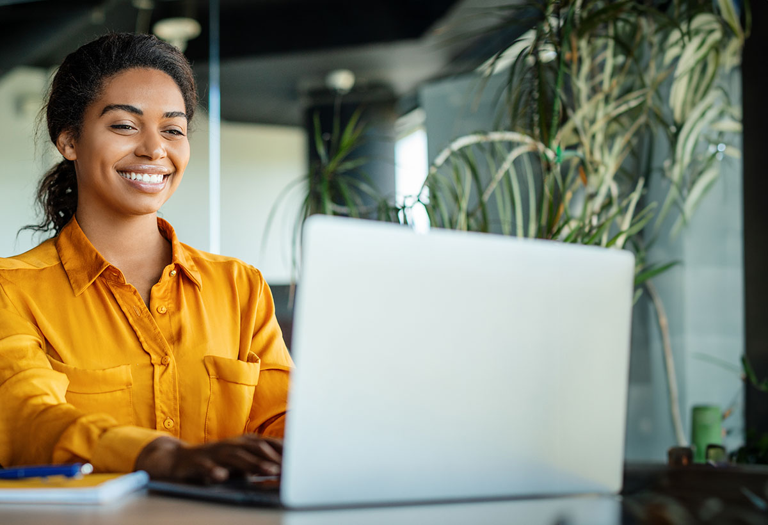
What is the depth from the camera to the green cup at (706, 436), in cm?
241.8
